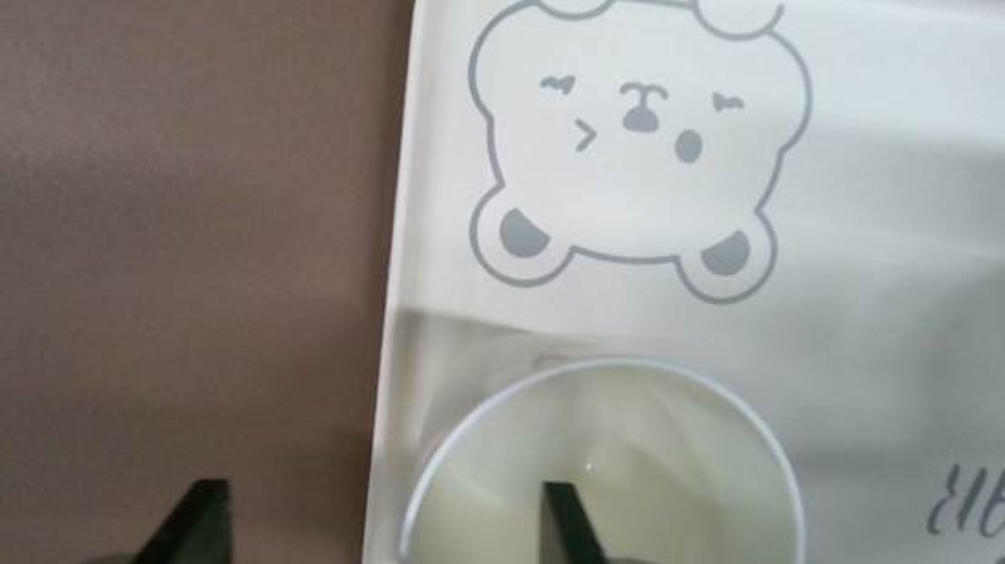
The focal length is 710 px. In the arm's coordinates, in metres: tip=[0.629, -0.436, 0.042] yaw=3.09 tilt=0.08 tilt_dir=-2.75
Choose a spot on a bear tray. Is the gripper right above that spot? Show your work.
Bear tray: at (862, 99)
Where the gripper would land: (383, 478)
Offset right in the image ≈ 0.145 m
Offset up in the image ≈ 0.109 m
Image right, in the arm's axes = (cos(yaw), sin(yaw)) = (cos(3.09), sin(3.09)) = (-0.999, 0.052)
Image up, in the arm's axes = (-sin(yaw), cos(yaw)) = (-0.052, -0.999)
Move = offset right × image right + offset up × image up = 0.145 × (-0.999, 0.052) + 0.109 × (-0.052, -0.999) = (-0.151, -0.101) m
Target = tip + move = (0.629, -0.436) + (-0.151, -0.101) = (0.478, -0.537) m
Distance to move = √((-0.151)² + (-0.101)²) = 0.182 m
Lined up (within 0.02 m)? 0.182 ≥ 0.02, so no
